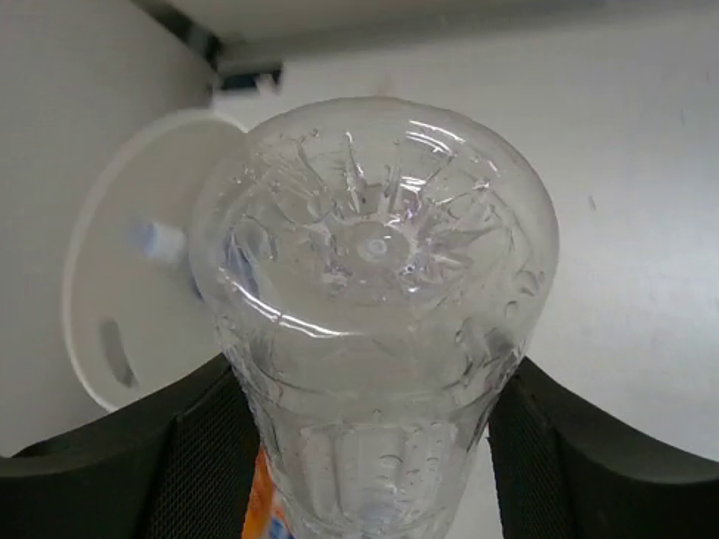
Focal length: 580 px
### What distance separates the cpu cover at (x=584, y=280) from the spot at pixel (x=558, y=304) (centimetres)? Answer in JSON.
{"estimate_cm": null}

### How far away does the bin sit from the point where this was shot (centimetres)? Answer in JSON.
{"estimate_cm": 42.9}

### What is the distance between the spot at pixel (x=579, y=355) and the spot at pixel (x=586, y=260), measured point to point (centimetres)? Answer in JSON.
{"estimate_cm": 7.9}

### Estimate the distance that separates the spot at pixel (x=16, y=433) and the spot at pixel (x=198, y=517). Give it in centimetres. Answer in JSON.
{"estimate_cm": 71.5}

